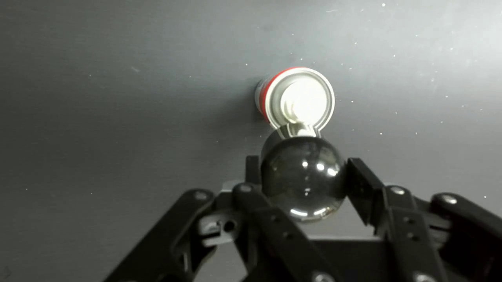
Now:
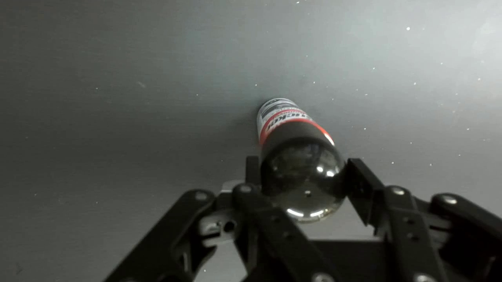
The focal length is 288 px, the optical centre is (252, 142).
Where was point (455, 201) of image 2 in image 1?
on the gripper
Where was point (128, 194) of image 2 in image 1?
[123, 183]
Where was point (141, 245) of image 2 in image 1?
on the gripper
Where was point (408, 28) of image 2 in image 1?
[383, 4]
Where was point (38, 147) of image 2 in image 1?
[30, 138]
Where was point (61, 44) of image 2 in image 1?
[54, 32]
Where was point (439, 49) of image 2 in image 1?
[413, 22]
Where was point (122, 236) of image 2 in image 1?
[118, 228]
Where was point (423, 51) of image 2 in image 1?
[399, 24]
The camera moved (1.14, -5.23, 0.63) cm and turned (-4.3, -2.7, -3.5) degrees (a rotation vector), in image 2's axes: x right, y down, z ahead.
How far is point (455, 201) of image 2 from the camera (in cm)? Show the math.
In image 1: it moves with the camera, so can't triangulate
Depth: about 11.5 cm
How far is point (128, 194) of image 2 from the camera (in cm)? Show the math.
In image 1: (123, 183)
Lens distortion: small
Without the rotation = (123, 183) rotated by (4.3, 2.7, 3.5) degrees = (138, 153)
Parallax in y = 153 - 194 = -41 px
Pixels from centre = 153 - 142 = 11 px
Depth = (focal length * move down - pixels from centre * move ahead) / parallax = (288 * (-5.23) - 11 * 0.63) / (-41) = (-1506.24 - 6.93) / (-41) = -1513.17 / (-41) = 36.9 cm
